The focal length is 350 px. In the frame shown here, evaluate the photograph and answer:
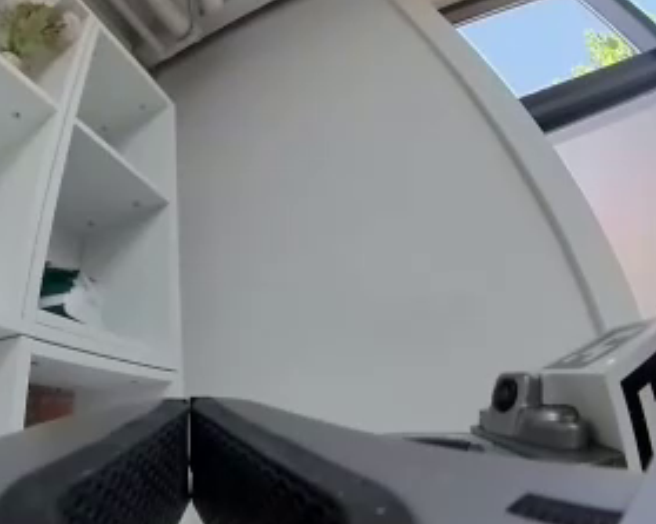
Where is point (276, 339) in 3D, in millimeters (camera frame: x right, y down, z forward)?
(-121, 193, 884)

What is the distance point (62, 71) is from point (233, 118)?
0.81 m

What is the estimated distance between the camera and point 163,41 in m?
1.19

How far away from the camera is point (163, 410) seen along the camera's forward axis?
93 mm

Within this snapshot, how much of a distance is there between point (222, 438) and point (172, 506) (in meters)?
0.03

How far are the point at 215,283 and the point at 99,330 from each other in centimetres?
60.0

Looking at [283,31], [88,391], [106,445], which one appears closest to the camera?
[106,445]

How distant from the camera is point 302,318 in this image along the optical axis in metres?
0.89

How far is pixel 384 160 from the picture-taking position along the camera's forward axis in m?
1.00

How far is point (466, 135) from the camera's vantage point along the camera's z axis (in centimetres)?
96.8

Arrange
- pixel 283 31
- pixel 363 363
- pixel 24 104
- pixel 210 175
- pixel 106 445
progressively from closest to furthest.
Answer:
pixel 106 445
pixel 24 104
pixel 363 363
pixel 210 175
pixel 283 31

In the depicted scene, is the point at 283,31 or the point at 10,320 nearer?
the point at 10,320

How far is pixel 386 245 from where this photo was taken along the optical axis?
3.001 ft

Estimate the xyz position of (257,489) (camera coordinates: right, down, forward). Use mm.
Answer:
(-13, 55, 80)

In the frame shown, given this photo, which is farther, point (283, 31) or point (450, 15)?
point (450, 15)

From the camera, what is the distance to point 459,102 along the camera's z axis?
1.01 metres

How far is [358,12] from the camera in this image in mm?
1251

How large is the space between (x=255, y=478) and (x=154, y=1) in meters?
1.48

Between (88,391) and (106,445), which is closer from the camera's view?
(106,445)

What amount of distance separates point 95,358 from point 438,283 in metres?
0.72

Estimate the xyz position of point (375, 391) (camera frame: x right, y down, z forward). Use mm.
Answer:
(110, 280, 804)

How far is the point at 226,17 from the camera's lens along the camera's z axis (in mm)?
1342

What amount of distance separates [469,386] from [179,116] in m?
1.33
